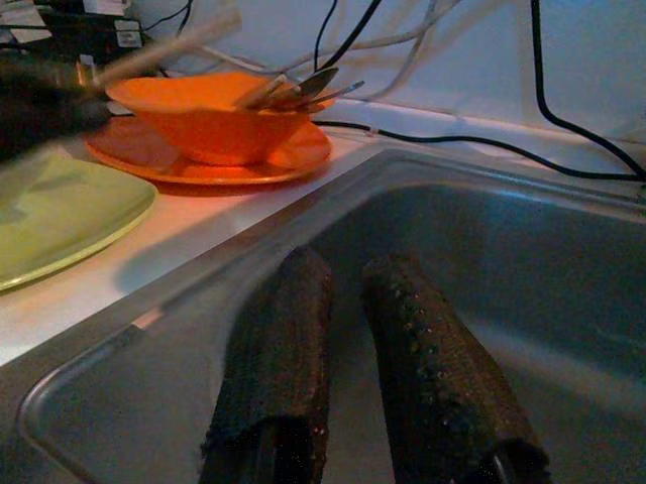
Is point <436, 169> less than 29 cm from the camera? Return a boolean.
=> False
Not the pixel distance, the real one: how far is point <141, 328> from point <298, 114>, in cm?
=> 20.3
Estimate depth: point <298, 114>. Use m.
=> 0.313
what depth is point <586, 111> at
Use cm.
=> 39.0
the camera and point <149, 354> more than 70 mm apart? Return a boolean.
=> True
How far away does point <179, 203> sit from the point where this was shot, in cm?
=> 29.1
